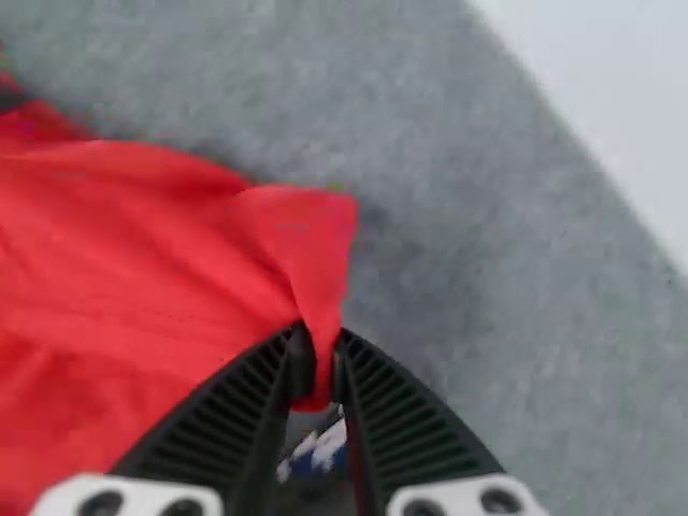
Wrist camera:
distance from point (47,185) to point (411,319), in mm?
approx. 200 mm
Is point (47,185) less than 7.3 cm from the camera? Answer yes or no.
no
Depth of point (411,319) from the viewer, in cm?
approx. 29.8 cm
